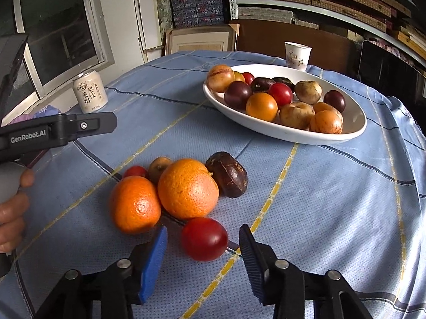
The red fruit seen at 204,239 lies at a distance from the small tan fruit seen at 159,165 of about 0.079 metres.
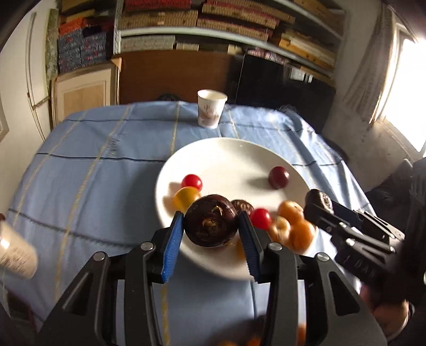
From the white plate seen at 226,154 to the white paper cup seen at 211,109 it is 0.131 metres.
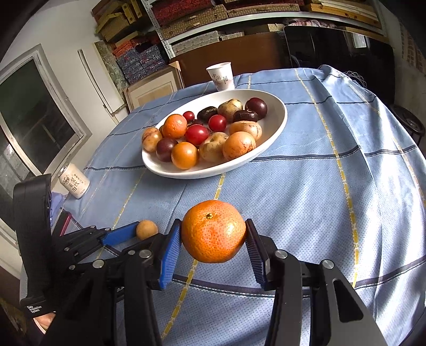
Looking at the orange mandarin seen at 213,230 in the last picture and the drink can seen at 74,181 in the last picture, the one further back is the drink can.
